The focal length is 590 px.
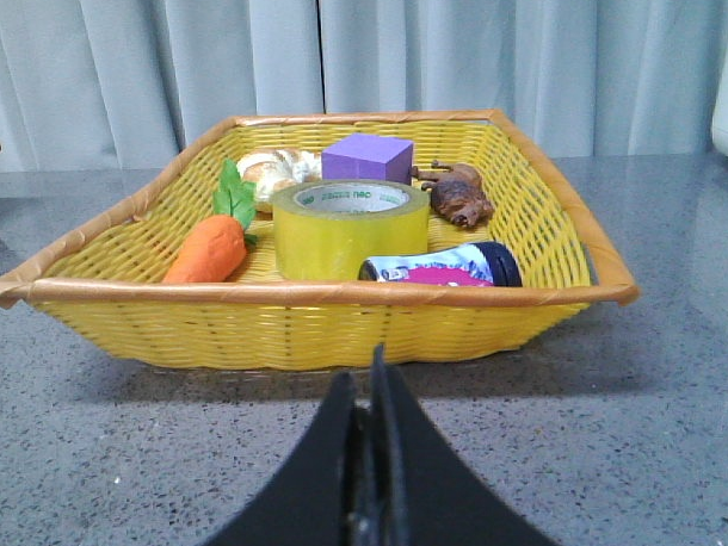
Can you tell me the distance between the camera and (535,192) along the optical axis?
15.81 inches

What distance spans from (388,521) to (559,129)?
72.0cm

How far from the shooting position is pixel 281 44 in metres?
0.709

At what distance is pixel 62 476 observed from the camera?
0.249 metres

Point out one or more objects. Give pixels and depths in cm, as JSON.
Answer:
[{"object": "yellow basket", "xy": [337, 322], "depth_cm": 26.9}, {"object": "tape", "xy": [349, 228], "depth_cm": 36.5}]

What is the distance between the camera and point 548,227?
0.356m

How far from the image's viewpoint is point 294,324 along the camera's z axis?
26.8 cm

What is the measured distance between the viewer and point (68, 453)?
0.262m

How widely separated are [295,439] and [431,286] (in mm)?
91

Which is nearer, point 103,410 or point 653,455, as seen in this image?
point 653,455

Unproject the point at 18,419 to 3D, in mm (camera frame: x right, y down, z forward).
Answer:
(-167, 70, 286)

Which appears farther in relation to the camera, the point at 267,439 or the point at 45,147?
the point at 45,147

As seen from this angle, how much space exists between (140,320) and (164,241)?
0.496 ft

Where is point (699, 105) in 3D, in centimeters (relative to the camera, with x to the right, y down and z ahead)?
(40.1, -20.0, 70.6)

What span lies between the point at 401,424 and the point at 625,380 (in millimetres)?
245

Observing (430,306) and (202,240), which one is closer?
(430,306)

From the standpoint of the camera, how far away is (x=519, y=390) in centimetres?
29.0

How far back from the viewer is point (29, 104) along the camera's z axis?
0.758 meters
